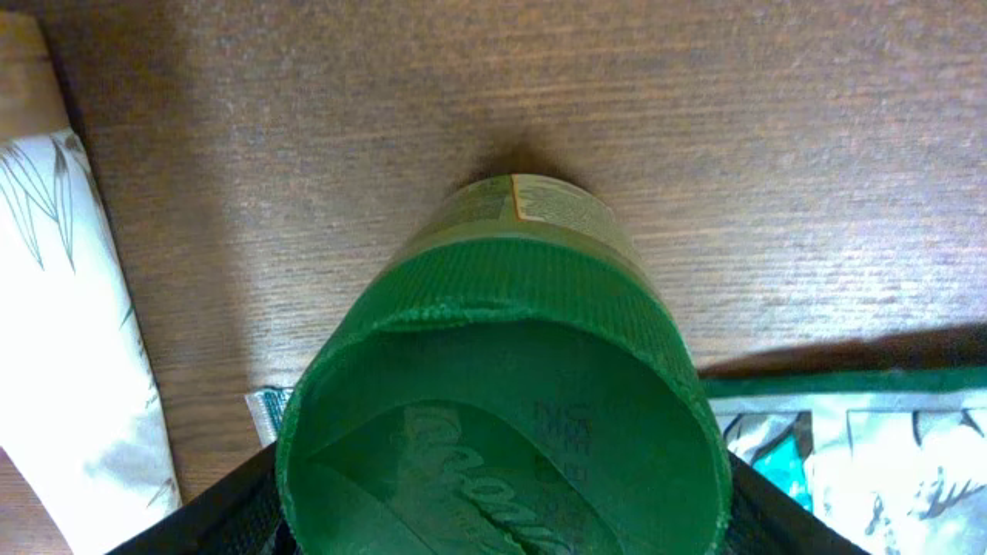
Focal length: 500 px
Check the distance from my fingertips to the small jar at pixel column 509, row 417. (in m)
0.019 m.

